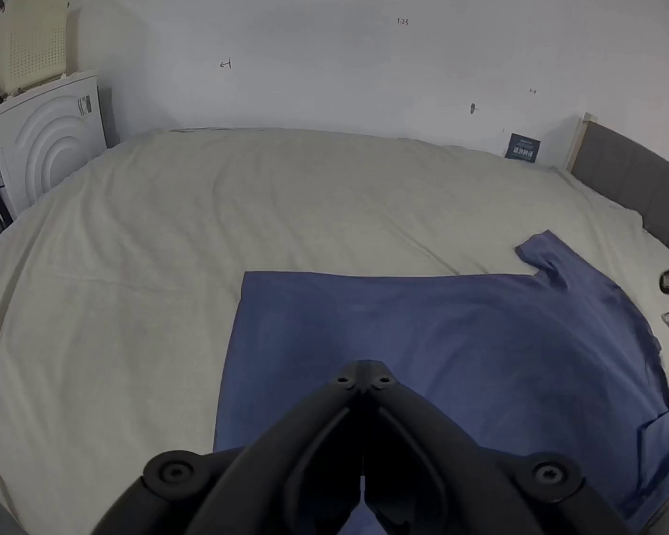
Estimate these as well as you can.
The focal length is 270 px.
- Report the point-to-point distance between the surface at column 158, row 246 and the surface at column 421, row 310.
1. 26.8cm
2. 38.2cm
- 2
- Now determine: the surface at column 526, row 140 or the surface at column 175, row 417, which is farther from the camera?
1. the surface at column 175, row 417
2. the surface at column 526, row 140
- 2
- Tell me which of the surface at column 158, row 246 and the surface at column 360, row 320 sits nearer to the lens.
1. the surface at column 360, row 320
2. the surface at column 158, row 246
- 1
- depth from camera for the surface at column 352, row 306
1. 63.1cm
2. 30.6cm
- 2
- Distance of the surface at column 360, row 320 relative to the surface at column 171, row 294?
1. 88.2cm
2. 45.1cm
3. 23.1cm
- 3
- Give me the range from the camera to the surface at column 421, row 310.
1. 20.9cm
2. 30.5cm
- 2
